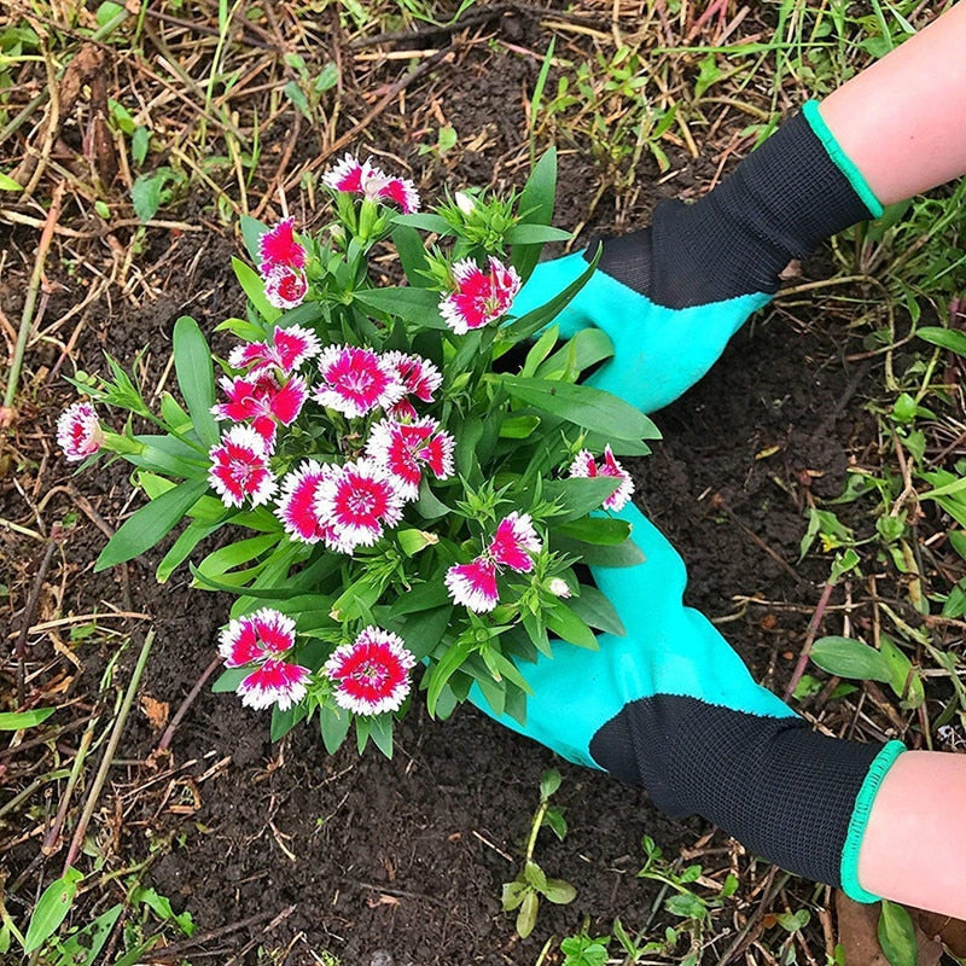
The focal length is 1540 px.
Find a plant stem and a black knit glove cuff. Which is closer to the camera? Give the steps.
Plant stem: at (110, 751), depth ≈ 94.8 cm
Black knit glove cuff: at (752, 779), depth ≈ 86.0 cm
Depths: 86.0 < 94.8
Closer to the camera: black knit glove cuff
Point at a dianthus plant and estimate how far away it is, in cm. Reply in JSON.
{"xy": [382, 459], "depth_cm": 71.0}
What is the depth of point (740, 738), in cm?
86.9
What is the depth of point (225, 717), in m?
0.940
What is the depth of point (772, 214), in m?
0.898
